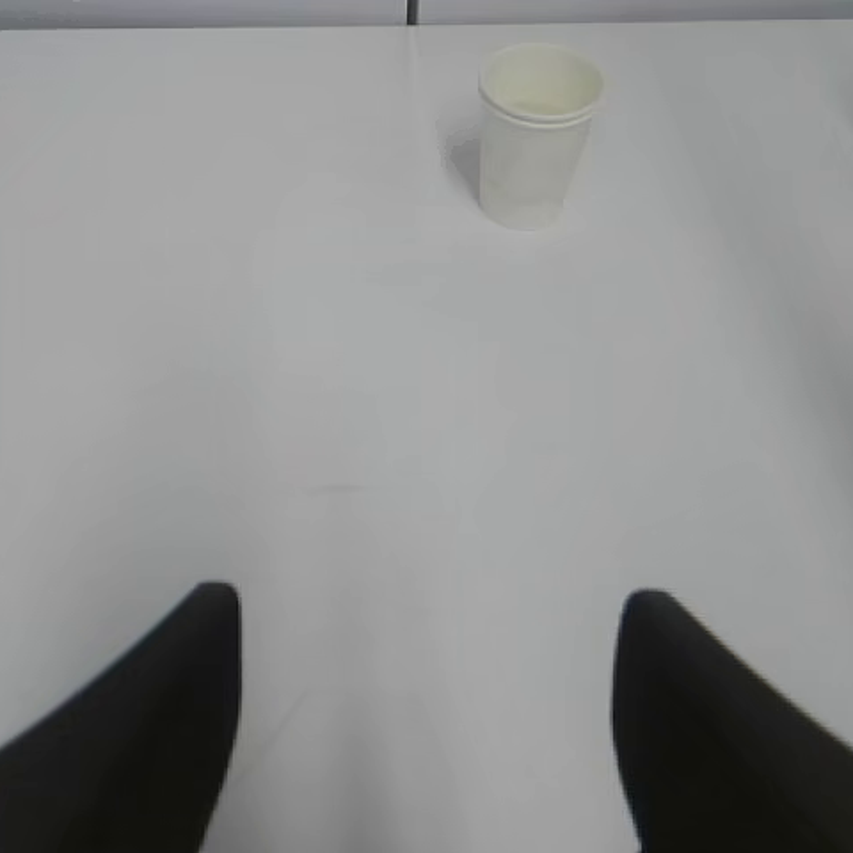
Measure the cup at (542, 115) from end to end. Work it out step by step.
True size ≈ 10.2 cm
Endpoints: (542, 45), (542, 226)
Size in pixels = 226 − 45 = 181 px
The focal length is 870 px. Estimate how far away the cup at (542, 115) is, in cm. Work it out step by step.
Distance from the camera = focal length × true size / size in pixels = 870 × 10.2 / 181 = 49.0 cm
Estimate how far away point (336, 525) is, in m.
0.39
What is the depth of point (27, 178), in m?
0.54
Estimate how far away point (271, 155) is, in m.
0.56
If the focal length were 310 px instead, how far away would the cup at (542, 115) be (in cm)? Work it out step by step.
Distance from the camera = focal length × true size / size in pixels = 310 × 10.2 / 181 = 17.5 cm
